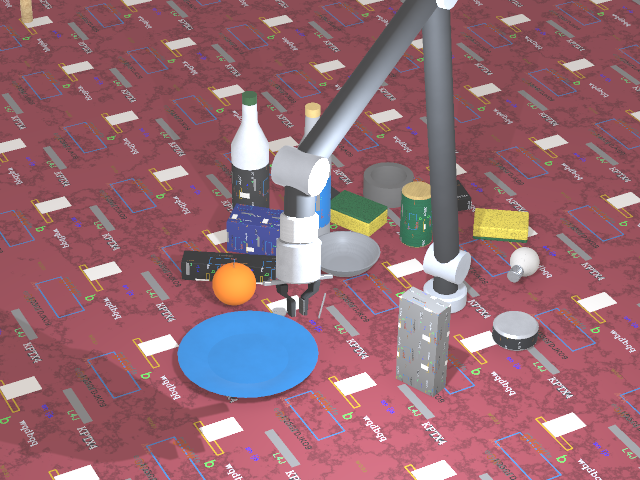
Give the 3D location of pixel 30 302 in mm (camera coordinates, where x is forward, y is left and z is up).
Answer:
(3212, 555, -120)

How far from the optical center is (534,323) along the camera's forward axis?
3119 millimetres

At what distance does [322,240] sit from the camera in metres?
3.346

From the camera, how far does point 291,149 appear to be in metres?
2.622

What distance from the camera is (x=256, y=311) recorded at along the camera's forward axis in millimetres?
3169

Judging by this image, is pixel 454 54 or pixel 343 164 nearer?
pixel 343 164

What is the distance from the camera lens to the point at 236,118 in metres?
3.801

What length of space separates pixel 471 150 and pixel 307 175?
3.836 ft

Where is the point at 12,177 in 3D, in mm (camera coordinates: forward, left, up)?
(3582, 657, 134)

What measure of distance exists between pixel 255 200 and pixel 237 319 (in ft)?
1.051

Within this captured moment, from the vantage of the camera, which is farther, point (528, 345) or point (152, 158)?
point (152, 158)

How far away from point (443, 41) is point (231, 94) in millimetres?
1170

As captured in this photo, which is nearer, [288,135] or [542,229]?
[542,229]

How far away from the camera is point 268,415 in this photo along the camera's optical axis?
2.945m

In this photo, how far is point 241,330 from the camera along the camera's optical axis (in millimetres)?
3137

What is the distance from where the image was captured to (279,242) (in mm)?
2647

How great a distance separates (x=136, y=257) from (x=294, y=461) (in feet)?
2.237
